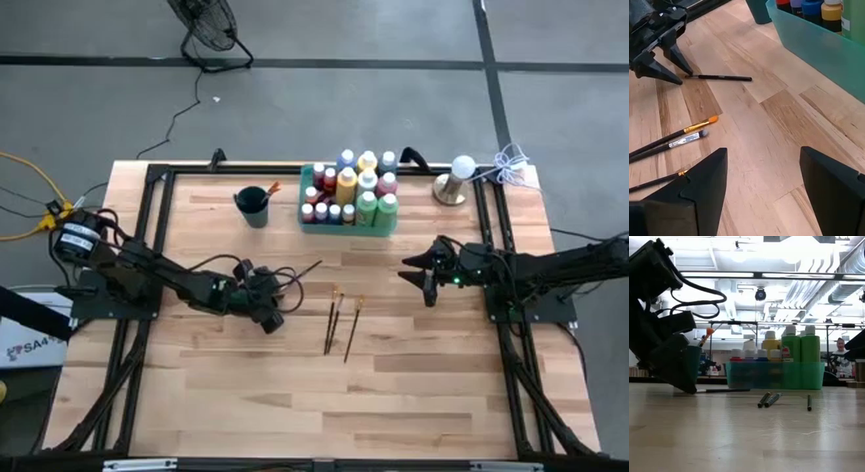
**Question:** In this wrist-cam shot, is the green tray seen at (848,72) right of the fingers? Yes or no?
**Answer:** yes

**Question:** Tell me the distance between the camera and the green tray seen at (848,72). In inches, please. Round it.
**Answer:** around 8 in

